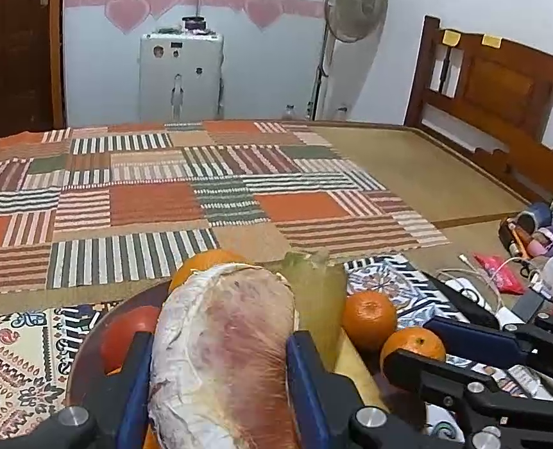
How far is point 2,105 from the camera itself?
204.4 cm

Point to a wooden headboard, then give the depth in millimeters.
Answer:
(545,105), 1072 millimeters

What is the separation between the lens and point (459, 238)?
2.758 ft

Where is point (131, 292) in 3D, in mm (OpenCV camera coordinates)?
(-209, 98, 541)

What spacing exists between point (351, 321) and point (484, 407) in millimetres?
109

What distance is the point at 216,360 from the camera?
0.100m

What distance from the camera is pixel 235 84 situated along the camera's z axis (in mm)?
2079

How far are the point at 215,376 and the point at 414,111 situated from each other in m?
1.765

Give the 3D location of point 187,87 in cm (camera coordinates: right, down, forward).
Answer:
(-37.8, -60.3, 162.4)

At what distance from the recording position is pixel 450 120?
148.9cm

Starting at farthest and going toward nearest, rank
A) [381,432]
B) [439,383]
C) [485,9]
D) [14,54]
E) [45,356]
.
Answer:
[14,54], [485,9], [45,356], [439,383], [381,432]

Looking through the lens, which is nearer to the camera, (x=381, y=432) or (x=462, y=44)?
(x=381, y=432)

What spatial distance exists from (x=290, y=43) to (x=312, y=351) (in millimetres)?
2237

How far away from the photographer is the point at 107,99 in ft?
6.067

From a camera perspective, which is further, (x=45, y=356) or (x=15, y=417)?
(x=45, y=356)

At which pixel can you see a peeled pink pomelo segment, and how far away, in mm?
(237, 406), 93 mm

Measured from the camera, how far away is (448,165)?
1.310 m

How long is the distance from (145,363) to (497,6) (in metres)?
1.634

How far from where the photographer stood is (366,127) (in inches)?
60.44
